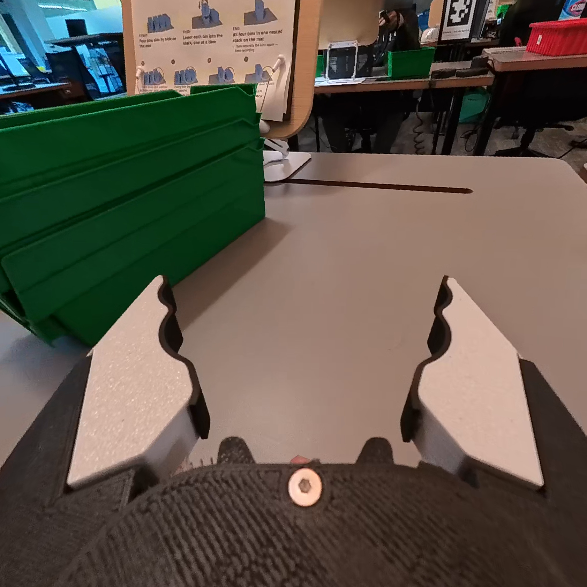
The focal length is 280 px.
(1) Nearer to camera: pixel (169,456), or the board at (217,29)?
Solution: pixel (169,456)
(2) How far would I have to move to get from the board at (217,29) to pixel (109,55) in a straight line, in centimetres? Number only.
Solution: 493.5
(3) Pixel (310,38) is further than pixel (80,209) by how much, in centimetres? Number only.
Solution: 16.4
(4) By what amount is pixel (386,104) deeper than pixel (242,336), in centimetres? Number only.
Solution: 119.6
